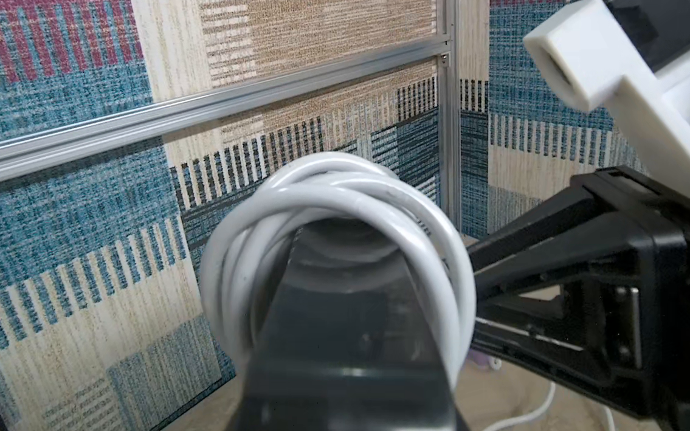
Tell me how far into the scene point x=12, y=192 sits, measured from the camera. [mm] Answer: 388 millimeters or so.
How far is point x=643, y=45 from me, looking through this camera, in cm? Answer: Roughly 12.4 centimeters from the viewpoint.
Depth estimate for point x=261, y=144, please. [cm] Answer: Around 57.6 centimeters.
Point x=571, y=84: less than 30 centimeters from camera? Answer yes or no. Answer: Yes
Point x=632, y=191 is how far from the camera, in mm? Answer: The camera is 165 millimeters from point x=632, y=191.
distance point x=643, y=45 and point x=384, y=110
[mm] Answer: ~627 millimeters
